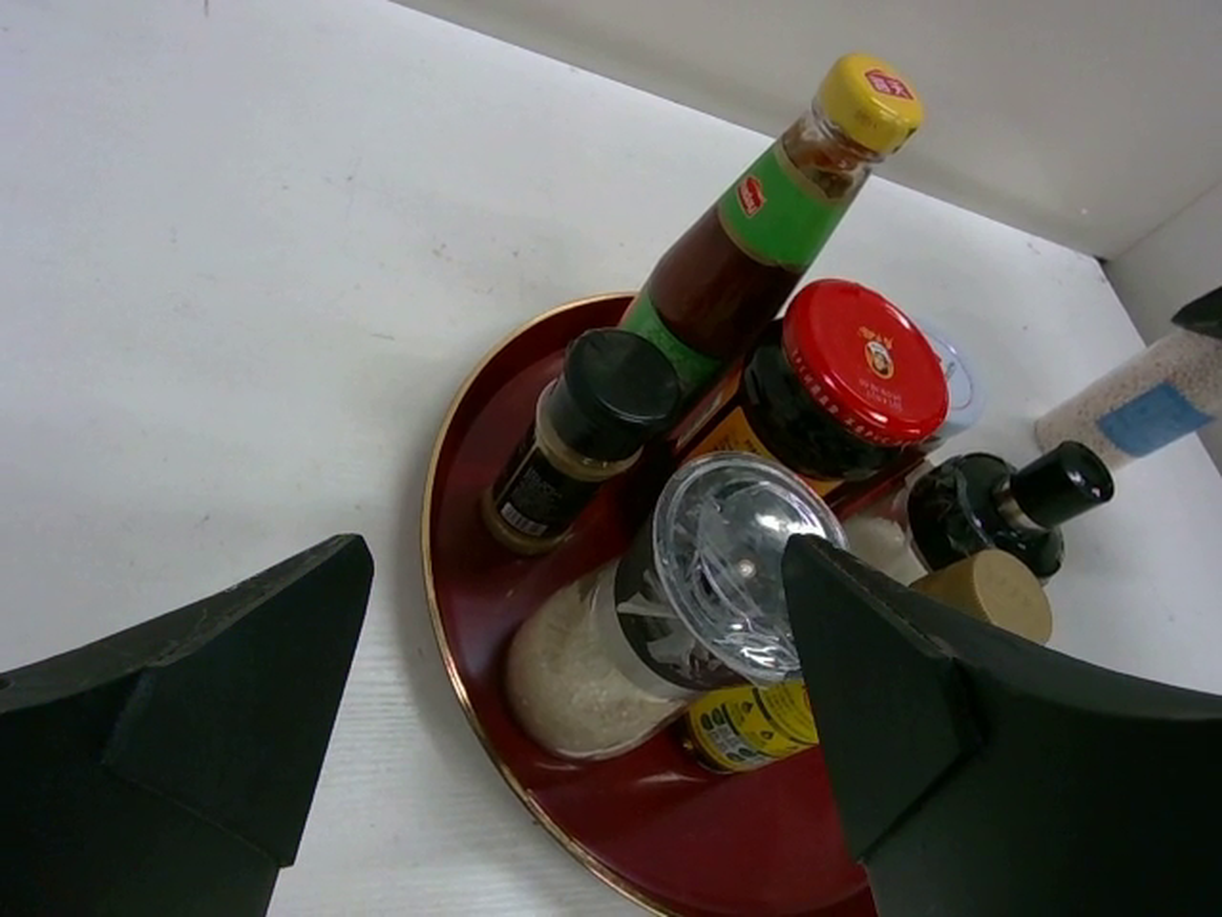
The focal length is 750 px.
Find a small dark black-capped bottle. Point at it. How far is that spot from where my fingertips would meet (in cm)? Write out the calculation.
Where the fingertips would meet: at (573, 552), depth ~ 14.9 cm
Small dark black-capped bottle: at (613, 400), depth ~ 23.3 cm
Forward = object depth - fingertip depth = 23.3 - 14.9 = 8.4 cm
Right of the fingertips ~ 1.0 cm
Down from the fingertips ~ -3.8 cm
Total distance = sqrt(forward**2 + right**2 + down**2) = sqrt(8.4**2 + 1.0**2 + (-3.8)**2) = 9.3 cm
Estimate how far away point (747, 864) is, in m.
0.290
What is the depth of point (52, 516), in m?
0.251
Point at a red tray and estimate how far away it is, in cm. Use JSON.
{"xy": [684, 839], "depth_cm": 28.4}
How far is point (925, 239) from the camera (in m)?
0.610
